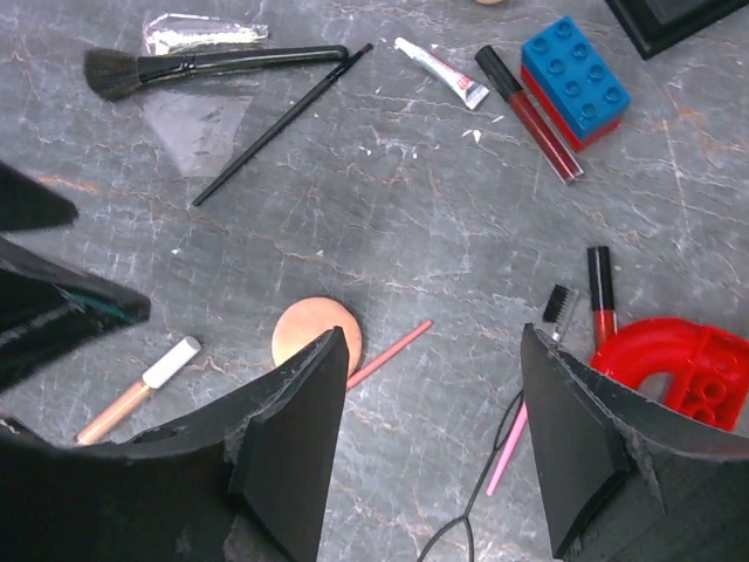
<question>If I add a logo on one half, which half keeps it off the dark red lip tube @ (x=559, y=157), left or right?</question>
<answer>Left.</answer>
<question>Which horizontal direction in the image must a gripper holding the big black brush @ (x=118, y=70) go to deliver it to the dark red lip tube @ (x=559, y=157), right or left?</question>
<answer>Right.</answer>
<question>If the big black brush @ (x=118, y=70) must end up exactly halfway across the photo, which way does it travel, left or right?</question>
<answer>Right.</answer>
